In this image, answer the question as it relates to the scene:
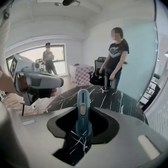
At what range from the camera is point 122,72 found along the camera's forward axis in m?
1.321

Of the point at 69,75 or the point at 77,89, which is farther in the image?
the point at 69,75

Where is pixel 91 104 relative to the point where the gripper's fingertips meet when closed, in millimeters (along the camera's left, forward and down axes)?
(-60, 235, 101)

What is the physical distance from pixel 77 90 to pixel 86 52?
2688 millimetres

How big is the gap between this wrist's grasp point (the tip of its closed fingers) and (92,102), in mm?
281

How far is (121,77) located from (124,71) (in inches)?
8.24

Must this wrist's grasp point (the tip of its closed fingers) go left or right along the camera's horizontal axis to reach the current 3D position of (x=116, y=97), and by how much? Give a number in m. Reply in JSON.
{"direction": "right", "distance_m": 0.301}

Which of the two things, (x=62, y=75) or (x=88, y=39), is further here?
(x=62, y=75)

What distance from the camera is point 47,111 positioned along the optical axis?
296mm

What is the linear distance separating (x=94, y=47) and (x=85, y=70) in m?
1.394

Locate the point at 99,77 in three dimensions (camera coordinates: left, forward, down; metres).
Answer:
(-0.558, 1.677, -0.236)

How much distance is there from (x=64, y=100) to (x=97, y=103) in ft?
0.882

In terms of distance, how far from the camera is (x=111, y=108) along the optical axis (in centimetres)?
30.5

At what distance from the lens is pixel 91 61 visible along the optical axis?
236.2cm

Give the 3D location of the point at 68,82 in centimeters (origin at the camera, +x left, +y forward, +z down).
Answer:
(70.5, 218.8, -6.6)

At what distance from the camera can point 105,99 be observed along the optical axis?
381mm

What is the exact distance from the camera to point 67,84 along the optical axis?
2.010 metres

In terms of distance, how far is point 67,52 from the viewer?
2456 mm

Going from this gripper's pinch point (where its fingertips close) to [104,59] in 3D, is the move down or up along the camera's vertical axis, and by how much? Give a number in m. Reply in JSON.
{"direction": "up", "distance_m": 0.829}

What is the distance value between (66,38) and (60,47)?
0.633 m

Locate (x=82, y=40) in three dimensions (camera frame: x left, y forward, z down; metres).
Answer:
(0.117, 2.317, -2.522)

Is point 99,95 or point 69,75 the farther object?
point 69,75

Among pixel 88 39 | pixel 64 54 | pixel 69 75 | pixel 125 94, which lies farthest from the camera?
pixel 69 75

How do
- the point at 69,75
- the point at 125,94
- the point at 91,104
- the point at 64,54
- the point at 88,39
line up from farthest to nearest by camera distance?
the point at 69,75, the point at 64,54, the point at 88,39, the point at 125,94, the point at 91,104

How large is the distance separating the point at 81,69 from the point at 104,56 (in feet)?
3.668

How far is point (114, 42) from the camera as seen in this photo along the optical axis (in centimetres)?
117.4

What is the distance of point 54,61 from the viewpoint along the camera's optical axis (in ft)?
7.996
